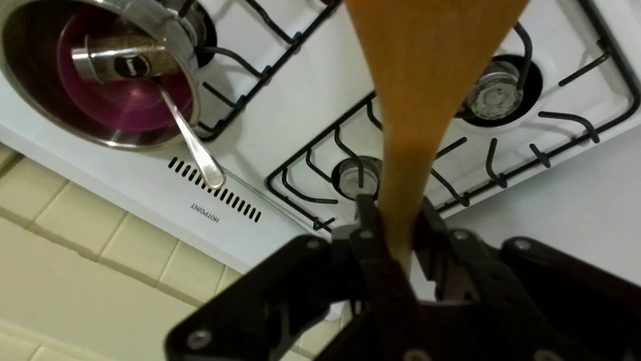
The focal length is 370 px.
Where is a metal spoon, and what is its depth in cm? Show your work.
Location: (195, 149)
Edges: (159, 87), (221, 188)
Size in the image = sqrt((221 - 159)**2 + (188 - 87)**2) = 119 px
Actual size ~ 12.0 cm
Distance from the camera = focal length * actual size / size in the image = 370 * 12.0 / 119 = 37.3 cm
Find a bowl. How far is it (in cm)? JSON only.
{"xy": [118, 143], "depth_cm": 40.2}
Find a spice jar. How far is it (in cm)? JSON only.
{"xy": [130, 60], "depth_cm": 34.3}
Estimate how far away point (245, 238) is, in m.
0.56
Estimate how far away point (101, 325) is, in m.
0.44
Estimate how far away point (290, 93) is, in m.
0.47
